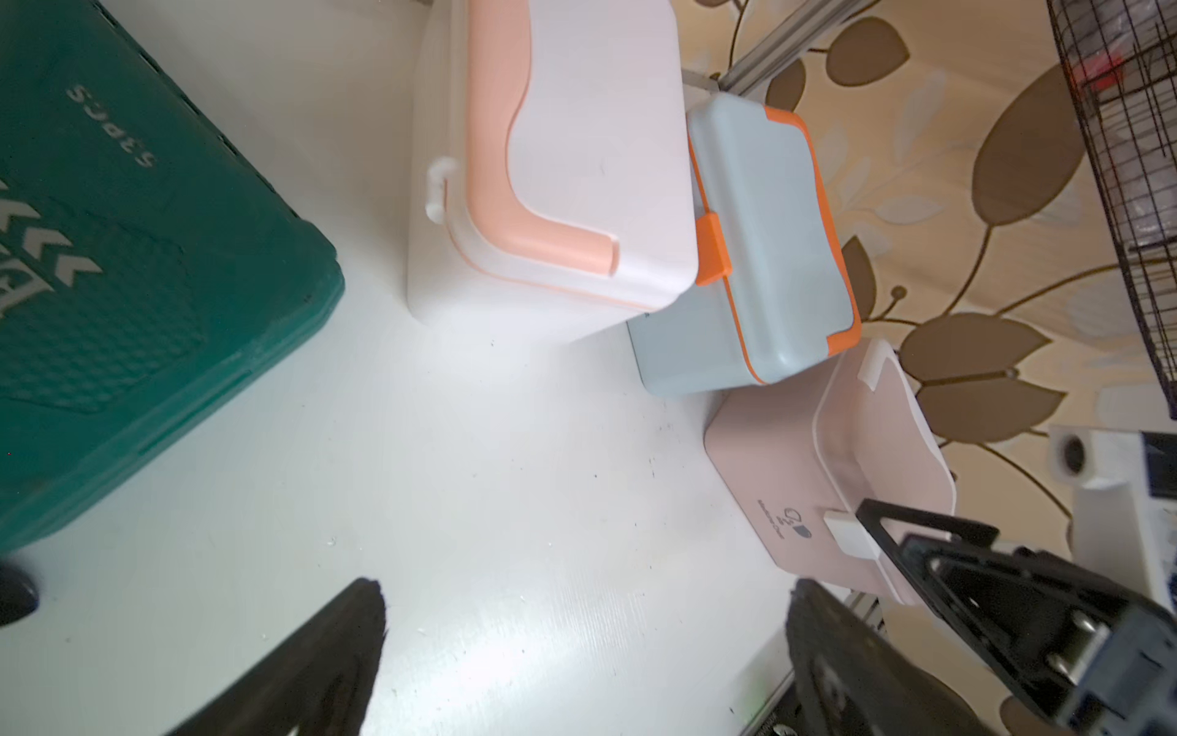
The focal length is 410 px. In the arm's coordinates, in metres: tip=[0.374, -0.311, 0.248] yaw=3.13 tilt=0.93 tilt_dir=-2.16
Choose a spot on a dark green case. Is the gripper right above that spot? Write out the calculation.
Dark green case: at (169, 279)
Going straight down, the gripper lands at: (384, 528)
Offset right in the image: about -0.116 m
Offset up in the image: about 0.113 m
Image right, in the arm's axes = (cos(yaw), sin(yaw)) = (cos(3.13), sin(3.13)) = (-1.000, 0.012)
Image up, in the arm's axes = (-sin(yaw), cos(yaw)) = (-0.012, -1.000)
Move = offset right * image right + offset up * image up = -0.116 * (-1.000, 0.012) + 0.113 * (-0.012, -1.000) = (0.115, -0.114) m
Goal = tip + move = (0.374, -0.311) + (0.115, -0.114) = (0.489, -0.425) m
Distance to move = sqrt(0.115^2 + (-0.114)^2) = 0.162 m
Lined up (within 0.02 m)? 0.162 >= 0.02, so no
